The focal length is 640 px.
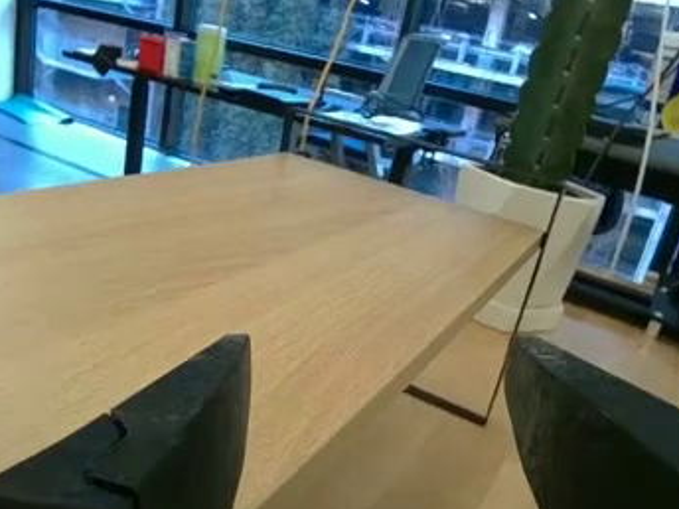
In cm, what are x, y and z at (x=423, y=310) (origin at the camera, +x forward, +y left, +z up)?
(26.0, -3.3, -2.3)

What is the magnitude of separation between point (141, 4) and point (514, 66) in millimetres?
2028

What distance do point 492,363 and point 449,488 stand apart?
0.182m

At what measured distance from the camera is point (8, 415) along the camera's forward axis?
0.499 ft

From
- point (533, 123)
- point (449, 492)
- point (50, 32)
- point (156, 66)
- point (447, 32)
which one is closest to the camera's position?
point (449, 492)

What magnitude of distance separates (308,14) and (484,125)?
1.060 metres

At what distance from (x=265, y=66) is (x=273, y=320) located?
10.768 feet

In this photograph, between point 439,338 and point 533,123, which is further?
point 533,123

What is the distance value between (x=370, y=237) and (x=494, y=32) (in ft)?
9.968

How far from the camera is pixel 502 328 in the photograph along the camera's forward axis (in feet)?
2.054

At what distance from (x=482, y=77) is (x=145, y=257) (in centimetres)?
309.0

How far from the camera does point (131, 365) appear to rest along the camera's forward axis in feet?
0.598

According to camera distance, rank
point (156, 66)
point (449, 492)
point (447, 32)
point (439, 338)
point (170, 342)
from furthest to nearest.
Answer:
point (447, 32) → point (156, 66) → point (449, 492) → point (439, 338) → point (170, 342)

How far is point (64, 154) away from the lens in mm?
3346

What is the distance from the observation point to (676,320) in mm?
694

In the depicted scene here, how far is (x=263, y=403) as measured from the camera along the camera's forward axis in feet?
0.589

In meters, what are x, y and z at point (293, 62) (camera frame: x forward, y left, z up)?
(3.266, 0.242, 0.988)

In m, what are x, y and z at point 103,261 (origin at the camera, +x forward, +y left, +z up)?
(0.237, 0.089, -0.003)

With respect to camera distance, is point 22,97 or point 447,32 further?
point 22,97

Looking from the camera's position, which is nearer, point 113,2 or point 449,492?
point 449,492

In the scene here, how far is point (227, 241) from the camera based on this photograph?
28.5 centimetres

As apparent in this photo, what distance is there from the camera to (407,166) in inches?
87.27

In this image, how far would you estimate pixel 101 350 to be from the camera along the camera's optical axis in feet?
0.610
